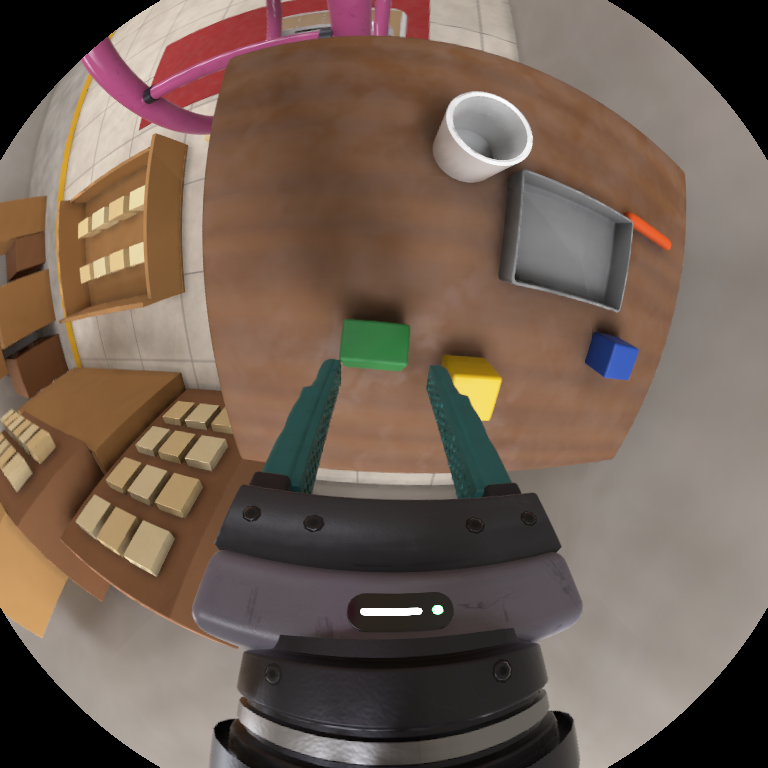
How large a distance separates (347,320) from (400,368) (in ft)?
0.185

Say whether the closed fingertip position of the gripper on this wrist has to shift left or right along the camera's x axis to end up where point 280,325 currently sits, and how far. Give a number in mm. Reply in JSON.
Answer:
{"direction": "left", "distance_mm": 96}

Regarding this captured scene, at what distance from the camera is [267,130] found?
14.3 centimetres

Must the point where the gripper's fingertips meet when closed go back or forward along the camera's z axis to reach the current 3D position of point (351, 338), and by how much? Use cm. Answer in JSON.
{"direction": "forward", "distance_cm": 2.8}

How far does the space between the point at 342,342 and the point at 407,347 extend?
4.9 centimetres

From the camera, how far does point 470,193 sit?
0.582ft

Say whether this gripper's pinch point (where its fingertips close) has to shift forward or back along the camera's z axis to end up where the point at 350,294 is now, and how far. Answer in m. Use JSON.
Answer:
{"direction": "forward", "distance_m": 0.052}

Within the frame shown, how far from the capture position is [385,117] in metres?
0.144

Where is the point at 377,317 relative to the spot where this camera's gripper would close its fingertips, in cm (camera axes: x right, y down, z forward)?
(-0.6, -5.2, 6.2)

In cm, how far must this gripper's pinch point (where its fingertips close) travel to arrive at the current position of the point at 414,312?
8.7

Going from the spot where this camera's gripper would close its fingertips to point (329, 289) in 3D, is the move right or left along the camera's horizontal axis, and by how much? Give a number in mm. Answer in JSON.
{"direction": "left", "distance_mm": 47}

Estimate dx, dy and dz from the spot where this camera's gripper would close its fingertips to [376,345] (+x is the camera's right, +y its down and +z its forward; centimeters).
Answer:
(-0.6, -2.2, 2.9)

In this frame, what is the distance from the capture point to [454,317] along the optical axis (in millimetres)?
230

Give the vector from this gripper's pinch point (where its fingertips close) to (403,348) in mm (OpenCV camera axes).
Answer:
(14, -20, 30)

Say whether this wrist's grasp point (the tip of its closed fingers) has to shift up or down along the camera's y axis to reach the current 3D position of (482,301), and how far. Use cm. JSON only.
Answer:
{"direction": "up", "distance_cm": 6.8}

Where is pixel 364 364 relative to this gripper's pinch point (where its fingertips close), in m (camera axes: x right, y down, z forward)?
(-0.016, -0.009, 0.039)

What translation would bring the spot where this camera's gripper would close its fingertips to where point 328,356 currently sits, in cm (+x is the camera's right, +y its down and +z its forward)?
(-5.3, -2.0, 7.9)

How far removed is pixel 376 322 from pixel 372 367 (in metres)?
0.040

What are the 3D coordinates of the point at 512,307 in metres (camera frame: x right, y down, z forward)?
(0.120, -0.072, 0.224)

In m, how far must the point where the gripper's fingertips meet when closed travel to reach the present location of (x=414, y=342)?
0.084
